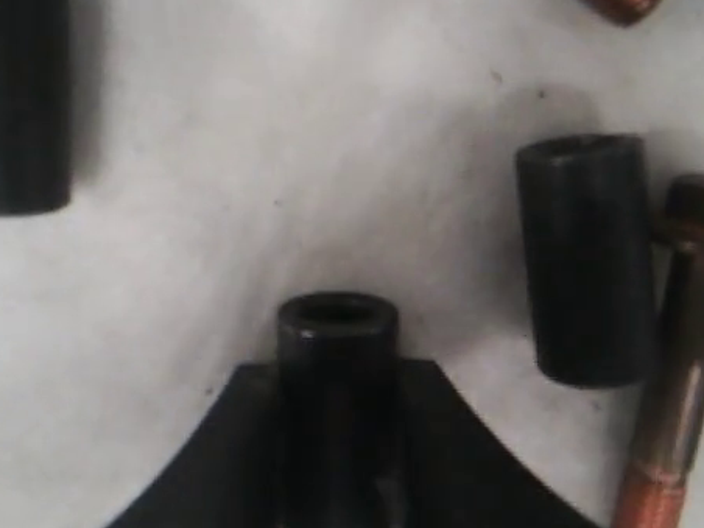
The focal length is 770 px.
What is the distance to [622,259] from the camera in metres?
0.107

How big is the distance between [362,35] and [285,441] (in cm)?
6.0

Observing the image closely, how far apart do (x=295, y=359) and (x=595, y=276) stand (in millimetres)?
43

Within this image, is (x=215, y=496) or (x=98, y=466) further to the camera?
(x=98, y=466)

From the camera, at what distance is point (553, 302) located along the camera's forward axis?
112 millimetres

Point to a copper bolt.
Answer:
(693, 360)

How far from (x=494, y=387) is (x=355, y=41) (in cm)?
6.3

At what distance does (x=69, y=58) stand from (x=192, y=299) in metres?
0.042

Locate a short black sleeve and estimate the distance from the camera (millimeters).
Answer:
(340, 441), 107 millimeters

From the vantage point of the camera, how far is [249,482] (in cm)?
8.7

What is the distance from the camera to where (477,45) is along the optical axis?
0.376 ft

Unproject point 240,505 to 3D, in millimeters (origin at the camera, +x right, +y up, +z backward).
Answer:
(-11, -25, -81)

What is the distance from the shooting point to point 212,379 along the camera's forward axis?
0.419 ft

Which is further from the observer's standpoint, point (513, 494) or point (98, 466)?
point (98, 466)

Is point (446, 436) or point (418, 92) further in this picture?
point (418, 92)

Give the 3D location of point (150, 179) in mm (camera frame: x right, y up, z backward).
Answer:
(-31, 13, -115)

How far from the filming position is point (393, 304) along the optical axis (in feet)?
0.386

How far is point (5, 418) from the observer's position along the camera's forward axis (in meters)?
0.125

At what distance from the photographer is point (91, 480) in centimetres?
13.1
